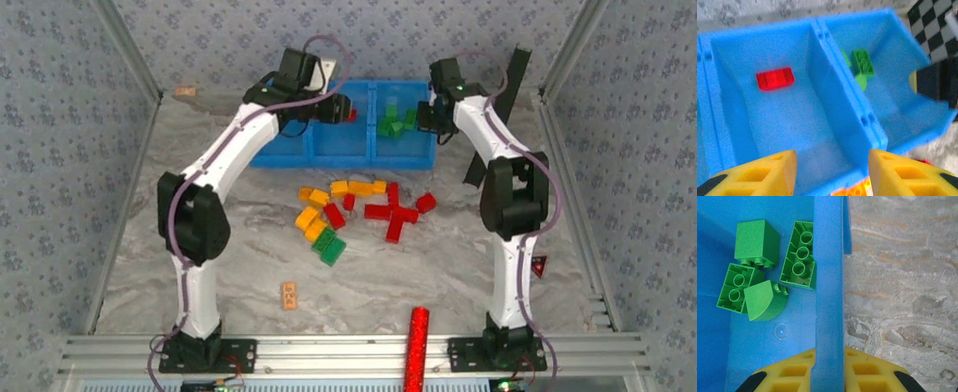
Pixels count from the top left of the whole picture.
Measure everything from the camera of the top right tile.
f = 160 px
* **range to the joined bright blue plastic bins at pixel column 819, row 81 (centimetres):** 27.9
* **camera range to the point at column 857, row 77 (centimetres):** 31.1
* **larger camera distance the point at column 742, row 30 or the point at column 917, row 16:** point at column 917, row 16
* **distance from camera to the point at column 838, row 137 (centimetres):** 27.4
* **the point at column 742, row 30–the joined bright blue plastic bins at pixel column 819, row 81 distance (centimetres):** 13.5
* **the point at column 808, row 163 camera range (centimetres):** 26.6
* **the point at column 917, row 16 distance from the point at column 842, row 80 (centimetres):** 41.0
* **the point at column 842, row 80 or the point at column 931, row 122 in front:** point at column 842, row 80
